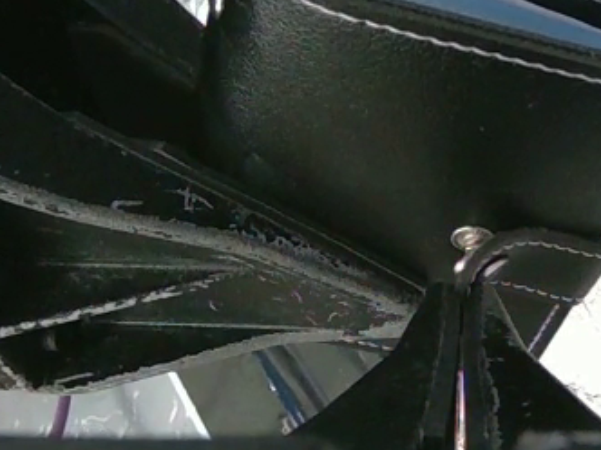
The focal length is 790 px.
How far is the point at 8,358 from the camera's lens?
6.34 inches

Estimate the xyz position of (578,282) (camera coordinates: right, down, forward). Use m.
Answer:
(0.051, 0.011, 0.137)

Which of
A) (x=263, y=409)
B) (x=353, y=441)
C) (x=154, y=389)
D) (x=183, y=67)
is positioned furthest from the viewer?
(x=154, y=389)

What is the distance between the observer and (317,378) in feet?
1.181

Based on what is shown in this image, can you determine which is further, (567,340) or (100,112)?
(567,340)

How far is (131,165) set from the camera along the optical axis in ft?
0.447

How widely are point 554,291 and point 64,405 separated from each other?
0.389m

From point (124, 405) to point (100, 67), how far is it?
0.364m

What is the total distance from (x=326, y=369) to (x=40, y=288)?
21.5 centimetres

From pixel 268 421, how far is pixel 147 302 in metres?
0.232

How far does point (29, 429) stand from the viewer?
0.564 m

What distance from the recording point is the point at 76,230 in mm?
149

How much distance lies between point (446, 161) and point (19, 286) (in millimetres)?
83

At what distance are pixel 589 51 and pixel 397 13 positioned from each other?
0.091 feet

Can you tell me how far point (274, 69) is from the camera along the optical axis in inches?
4.63

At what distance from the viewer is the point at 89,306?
0.155 meters

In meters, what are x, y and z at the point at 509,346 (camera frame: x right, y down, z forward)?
(0.029, 0.017, 0.105)

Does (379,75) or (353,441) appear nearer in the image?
(353,441)

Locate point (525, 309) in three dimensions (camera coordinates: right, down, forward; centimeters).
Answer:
(4.4, 1.7, 14.8)

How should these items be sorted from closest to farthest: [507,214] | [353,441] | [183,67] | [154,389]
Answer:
1. [353,441]
2. [507,214]
3. [183,67]
4. [154,389]

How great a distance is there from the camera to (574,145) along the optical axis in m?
0.113

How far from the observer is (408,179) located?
129 mm

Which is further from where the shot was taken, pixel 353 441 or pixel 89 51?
pixel 89 51
